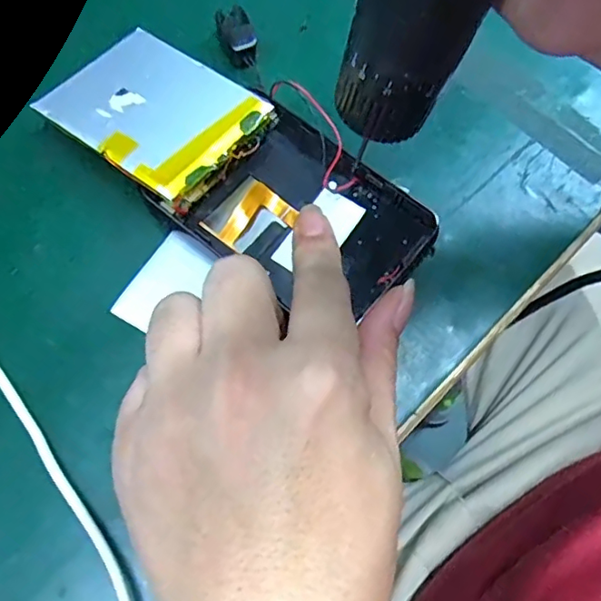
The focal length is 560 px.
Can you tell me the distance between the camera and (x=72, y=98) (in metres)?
0.23

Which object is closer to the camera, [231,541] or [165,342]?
[231,541]

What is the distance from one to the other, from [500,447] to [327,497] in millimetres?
280

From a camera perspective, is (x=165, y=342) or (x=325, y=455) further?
(x=165, y=342)

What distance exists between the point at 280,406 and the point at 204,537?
41 mm

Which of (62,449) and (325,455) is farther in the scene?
(62,449)

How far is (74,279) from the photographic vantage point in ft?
0.73

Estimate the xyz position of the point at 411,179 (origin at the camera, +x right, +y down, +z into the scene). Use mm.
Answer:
(49, -53, 246)

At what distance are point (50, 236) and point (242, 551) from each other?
0.15 metres

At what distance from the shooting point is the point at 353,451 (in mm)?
153

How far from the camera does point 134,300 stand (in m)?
0.22

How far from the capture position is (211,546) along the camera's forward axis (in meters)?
0.15

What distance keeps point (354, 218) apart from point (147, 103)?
0.10 m

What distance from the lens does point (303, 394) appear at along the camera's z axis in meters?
0.15

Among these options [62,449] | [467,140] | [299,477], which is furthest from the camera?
[467,140]

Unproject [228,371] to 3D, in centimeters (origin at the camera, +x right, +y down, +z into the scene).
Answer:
(-2.0, 2.0, 15.6)

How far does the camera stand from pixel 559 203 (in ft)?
0.81

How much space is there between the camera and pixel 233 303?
172 mm

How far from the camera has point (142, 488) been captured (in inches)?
6.29

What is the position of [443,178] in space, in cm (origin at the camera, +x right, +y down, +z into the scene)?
(6.4, -5.5, 25.0)

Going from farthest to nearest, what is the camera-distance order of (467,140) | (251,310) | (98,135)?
(467,140)
(98,135)
(251,310)

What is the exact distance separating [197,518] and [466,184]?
17.9 centimetres

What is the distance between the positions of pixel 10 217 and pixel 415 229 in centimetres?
16.8
